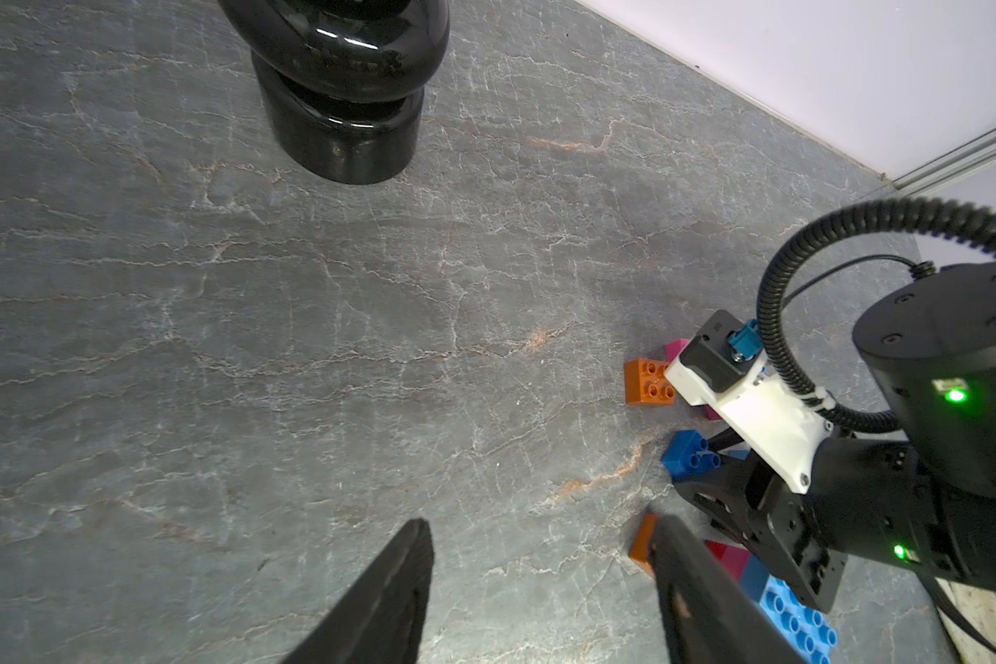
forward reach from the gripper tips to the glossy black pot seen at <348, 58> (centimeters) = 14.5
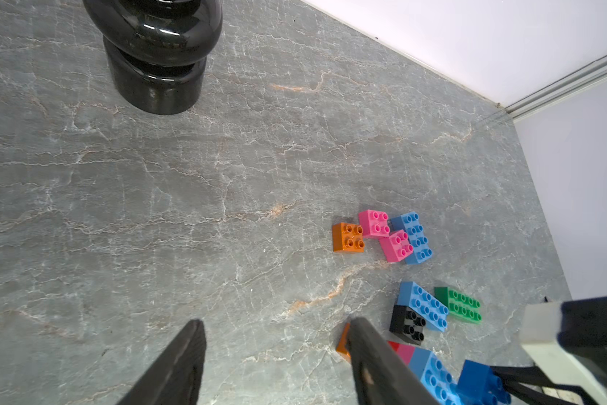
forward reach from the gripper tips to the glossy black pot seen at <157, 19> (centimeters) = 15.7
